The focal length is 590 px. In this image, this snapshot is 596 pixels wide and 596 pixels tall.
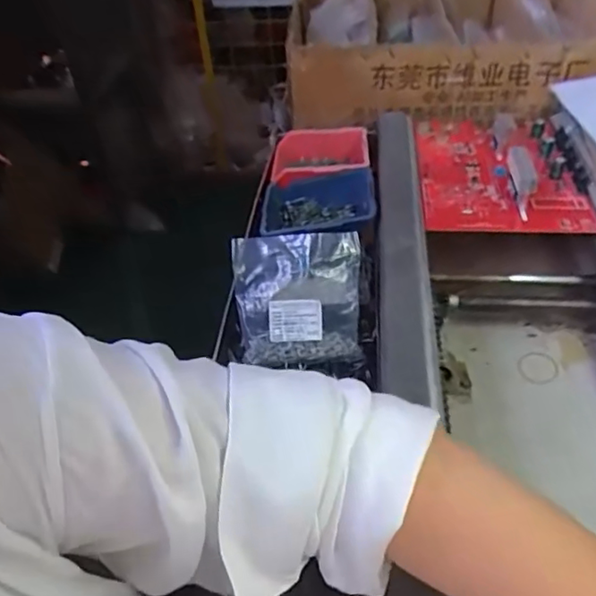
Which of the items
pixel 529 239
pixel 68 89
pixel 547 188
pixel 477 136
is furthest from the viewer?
pixel 68 89

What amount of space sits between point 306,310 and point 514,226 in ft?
0.970

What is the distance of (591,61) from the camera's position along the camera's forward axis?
918 mm

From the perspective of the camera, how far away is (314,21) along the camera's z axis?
1204 millimetres

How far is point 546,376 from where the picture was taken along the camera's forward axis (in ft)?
2.151

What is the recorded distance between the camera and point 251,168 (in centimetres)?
272.7

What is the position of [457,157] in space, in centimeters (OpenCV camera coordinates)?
(22.9, -20.1, 84.7)

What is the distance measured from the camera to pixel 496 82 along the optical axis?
952 millimetres

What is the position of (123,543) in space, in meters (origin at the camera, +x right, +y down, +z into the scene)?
(-0.083, 0.116, 0.279)

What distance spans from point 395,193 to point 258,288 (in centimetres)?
23.3

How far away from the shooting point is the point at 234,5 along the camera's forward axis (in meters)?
2.555

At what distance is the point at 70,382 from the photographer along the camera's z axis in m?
0.237

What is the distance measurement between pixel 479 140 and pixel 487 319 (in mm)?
319

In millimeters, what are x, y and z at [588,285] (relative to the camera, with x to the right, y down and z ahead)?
(364, -15, 740)

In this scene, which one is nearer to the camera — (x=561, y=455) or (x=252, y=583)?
(x=252, y=583)

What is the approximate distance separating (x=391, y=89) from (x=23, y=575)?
3.001 feet

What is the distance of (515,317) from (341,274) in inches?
10.78

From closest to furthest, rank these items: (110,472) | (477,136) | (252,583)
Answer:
(110,472), (252,583), (477,136)

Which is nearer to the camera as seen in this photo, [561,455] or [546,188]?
[561,455]

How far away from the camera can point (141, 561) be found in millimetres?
298

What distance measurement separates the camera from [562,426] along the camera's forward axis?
2.004 ft

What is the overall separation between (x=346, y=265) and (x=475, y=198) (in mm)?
277

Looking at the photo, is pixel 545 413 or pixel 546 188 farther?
pixel 546 188
